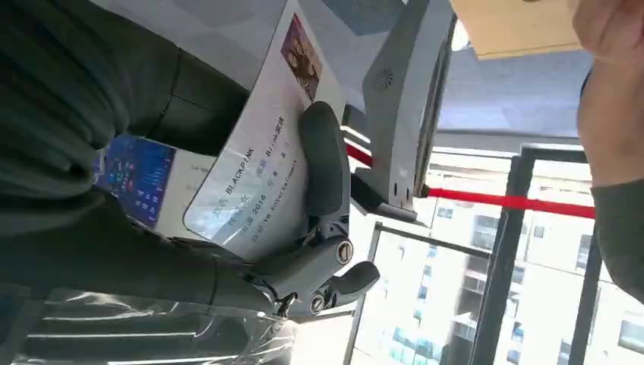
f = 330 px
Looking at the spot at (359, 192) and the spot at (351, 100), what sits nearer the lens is the spot at (359, 192).
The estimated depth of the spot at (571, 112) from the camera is 217 cm.
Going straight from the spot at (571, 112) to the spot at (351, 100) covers 171 cm.
